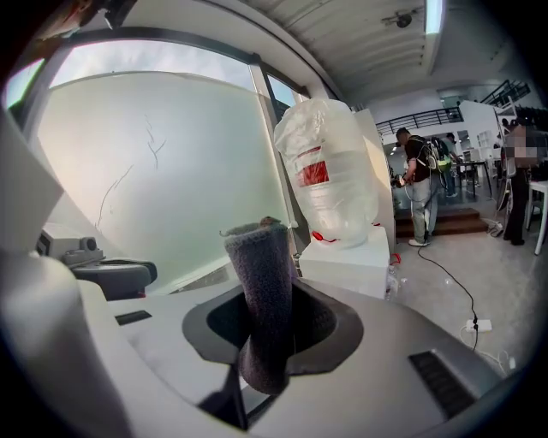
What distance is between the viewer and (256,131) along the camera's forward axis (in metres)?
0.897

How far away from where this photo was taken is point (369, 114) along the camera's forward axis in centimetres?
111.7

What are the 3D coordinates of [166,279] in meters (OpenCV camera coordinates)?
(-0.501, 0.292, 0.455)

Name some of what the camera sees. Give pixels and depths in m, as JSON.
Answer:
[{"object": "dispenser", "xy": [347, 259], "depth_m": 0.339}]

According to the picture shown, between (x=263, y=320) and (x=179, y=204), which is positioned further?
(x=179, y=204)

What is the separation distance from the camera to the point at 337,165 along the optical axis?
1.017 feet

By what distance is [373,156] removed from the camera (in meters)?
1.273

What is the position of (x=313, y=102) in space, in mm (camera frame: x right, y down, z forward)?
(108, -322, 288)

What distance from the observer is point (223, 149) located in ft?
2.325

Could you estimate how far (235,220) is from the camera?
748mm

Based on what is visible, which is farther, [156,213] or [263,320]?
[156,213]

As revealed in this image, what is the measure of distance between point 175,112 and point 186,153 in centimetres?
27.1

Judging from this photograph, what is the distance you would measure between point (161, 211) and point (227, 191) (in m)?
0.362

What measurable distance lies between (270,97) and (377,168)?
1.415m

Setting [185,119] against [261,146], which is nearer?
[185,119]

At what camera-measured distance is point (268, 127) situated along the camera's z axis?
962 millimetres

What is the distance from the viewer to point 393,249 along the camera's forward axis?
133.6cm

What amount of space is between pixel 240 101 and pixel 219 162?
1.954 ft
